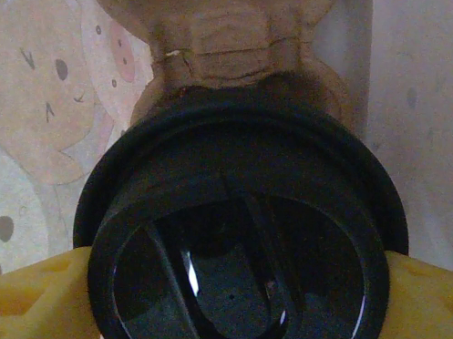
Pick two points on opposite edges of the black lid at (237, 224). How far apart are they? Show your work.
Actual size ≈ 8.6 cm
Edges: (75, 224), (405, 224)
Size in the image = 405 - 75 = 330 px
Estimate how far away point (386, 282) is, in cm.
7.9
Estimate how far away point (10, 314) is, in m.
0.071
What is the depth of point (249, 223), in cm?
7.6
